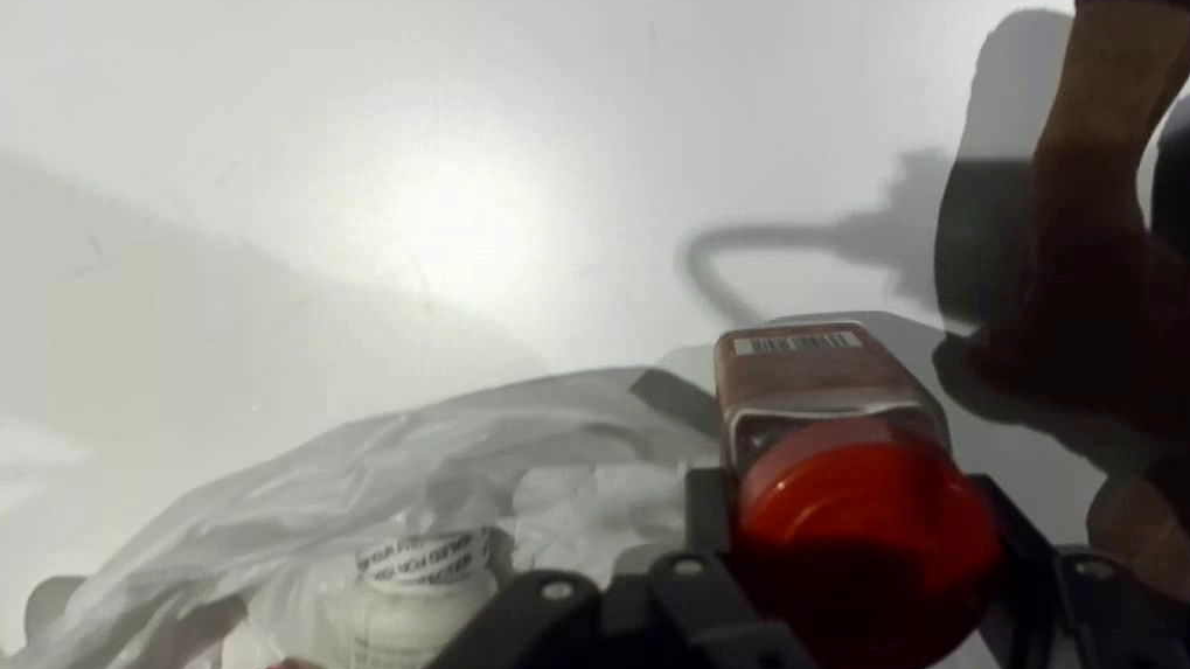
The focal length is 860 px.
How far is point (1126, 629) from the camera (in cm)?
10.5
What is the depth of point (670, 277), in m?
0.276
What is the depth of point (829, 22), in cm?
25.7
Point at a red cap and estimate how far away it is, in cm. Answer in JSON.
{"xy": [865, 548], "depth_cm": 13.7}
